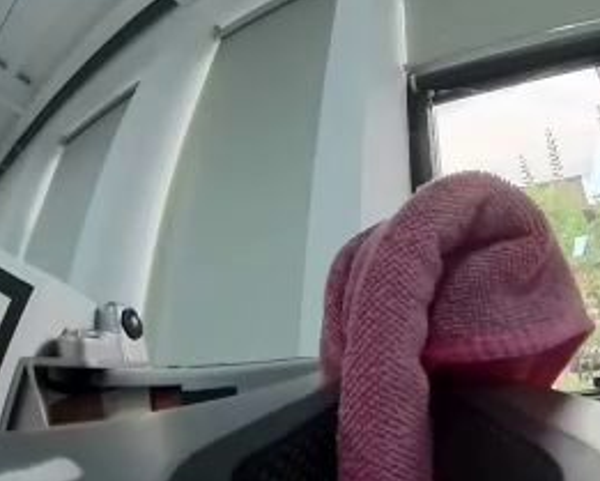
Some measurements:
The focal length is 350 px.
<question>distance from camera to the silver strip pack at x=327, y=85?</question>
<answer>not in view</answer>
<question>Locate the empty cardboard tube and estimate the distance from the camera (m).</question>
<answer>no empty cardboard tube in view</answer>
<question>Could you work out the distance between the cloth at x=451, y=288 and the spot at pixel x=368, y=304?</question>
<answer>0.020 m</answer>
